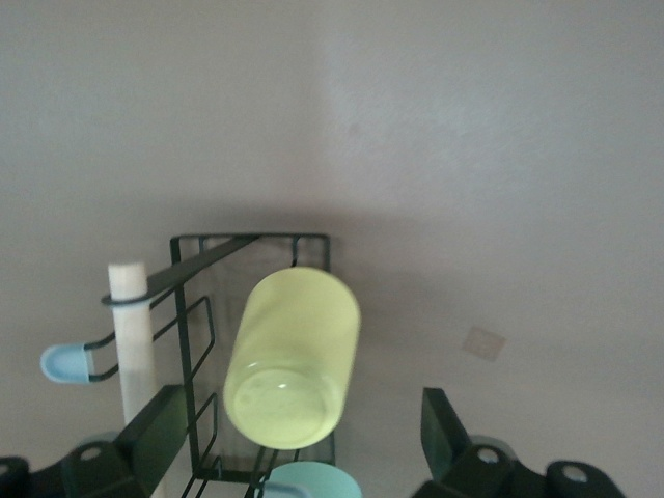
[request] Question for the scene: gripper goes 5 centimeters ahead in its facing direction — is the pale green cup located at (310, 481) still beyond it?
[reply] Yes.
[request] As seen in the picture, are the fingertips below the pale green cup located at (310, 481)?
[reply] No.
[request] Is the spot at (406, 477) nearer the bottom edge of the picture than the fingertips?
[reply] Yes.
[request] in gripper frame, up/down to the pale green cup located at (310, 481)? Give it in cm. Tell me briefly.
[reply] Roughly 12 centimeters down.
